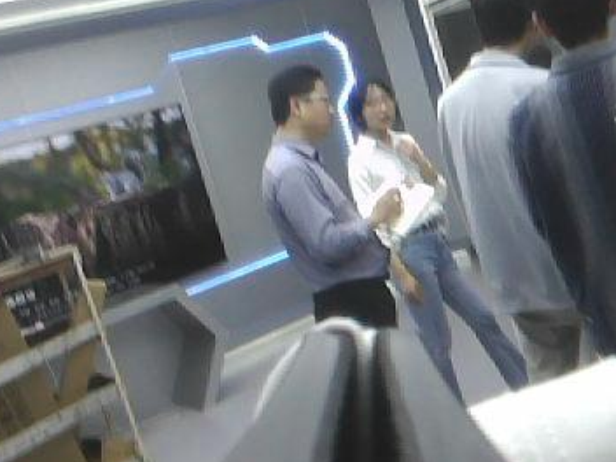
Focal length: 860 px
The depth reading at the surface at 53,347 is 3.70 m.
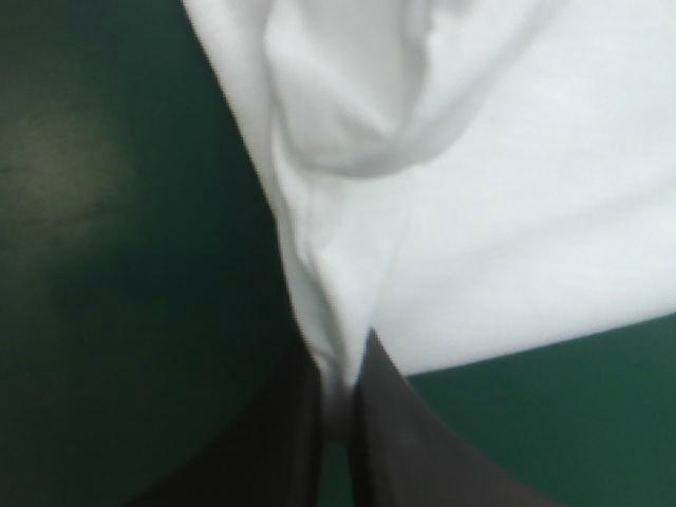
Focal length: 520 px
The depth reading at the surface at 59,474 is 0.13 m.
